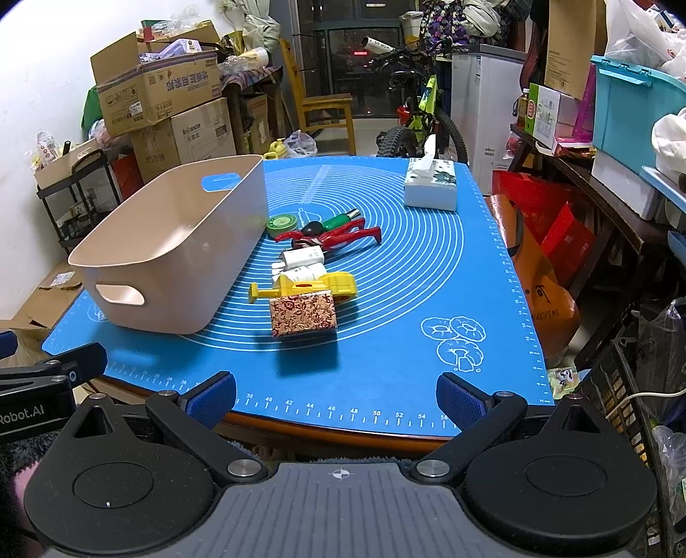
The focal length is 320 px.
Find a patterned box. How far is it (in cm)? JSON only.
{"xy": [296, 312], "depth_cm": 28.9}
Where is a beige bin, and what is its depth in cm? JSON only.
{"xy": [160, 264], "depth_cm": 26.8}
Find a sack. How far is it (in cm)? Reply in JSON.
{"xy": [556, 316], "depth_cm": 68.6}
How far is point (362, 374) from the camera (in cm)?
29.8
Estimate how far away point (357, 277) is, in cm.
40.3
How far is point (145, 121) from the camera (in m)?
0.818
